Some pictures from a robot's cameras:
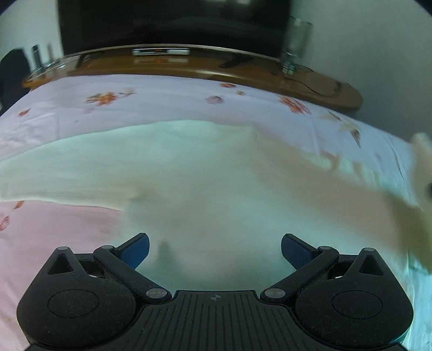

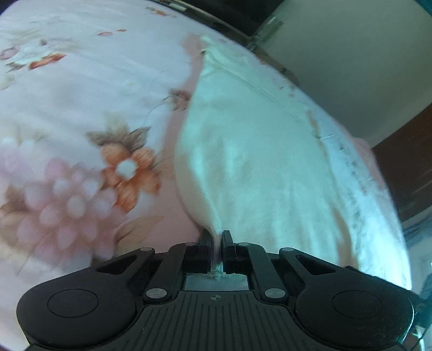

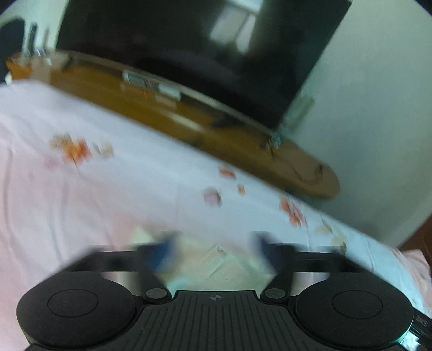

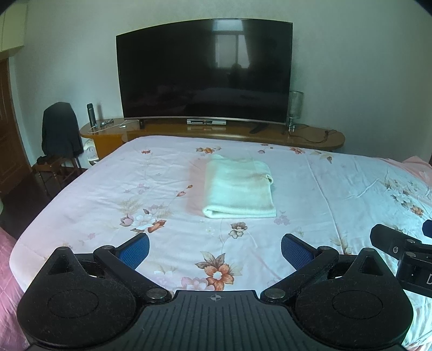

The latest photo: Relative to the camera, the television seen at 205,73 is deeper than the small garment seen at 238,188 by 0.592 m.
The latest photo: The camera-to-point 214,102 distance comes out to 1.232 m.
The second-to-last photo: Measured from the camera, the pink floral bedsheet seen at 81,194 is 0.197 m away.
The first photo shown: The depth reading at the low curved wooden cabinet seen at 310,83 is 0.722 m.
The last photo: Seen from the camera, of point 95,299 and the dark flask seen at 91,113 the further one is the dark flask seen at 91,113.
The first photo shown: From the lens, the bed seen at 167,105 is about 0.327 m away.
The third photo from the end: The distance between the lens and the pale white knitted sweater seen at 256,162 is 0.255 m.
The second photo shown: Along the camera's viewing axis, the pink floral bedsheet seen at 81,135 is 0.137 m out.
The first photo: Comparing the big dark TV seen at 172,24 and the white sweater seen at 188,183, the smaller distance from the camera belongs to the white sweater.
